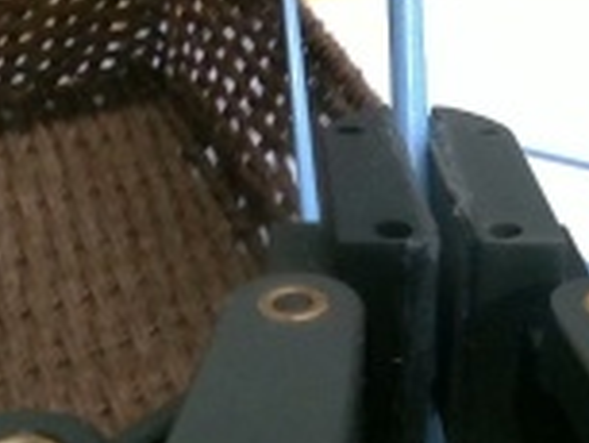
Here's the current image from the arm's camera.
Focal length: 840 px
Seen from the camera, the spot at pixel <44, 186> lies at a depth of 37cm.
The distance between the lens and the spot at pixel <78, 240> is 36cm.
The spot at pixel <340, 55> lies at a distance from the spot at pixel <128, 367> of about 14cm.
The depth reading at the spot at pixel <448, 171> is 10cm.
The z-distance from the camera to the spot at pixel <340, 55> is 31cm.
